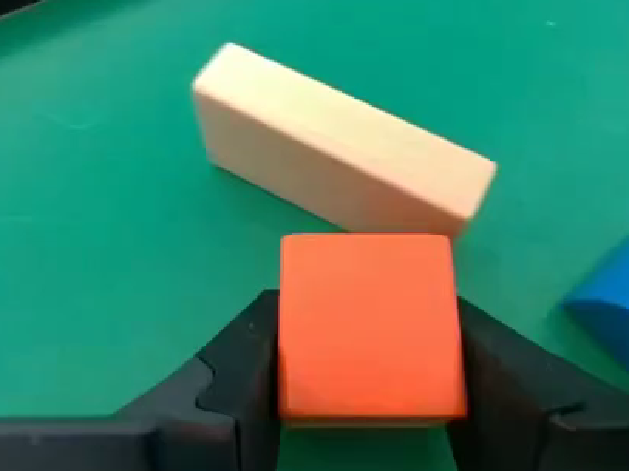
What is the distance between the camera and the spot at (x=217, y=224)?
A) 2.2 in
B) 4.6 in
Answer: B) 4.6 in
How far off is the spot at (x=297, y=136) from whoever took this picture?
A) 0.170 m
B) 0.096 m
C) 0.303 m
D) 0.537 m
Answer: B) 0.096 m
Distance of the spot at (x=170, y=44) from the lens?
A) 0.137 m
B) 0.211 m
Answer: A) 0.137 m
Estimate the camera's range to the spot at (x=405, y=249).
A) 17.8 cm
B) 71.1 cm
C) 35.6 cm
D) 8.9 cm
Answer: D) 8.9 cm
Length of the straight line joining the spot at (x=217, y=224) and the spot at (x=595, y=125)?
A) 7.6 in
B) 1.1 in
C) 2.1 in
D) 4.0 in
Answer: D) 4.0 in
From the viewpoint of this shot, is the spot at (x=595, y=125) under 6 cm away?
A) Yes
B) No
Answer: B) No
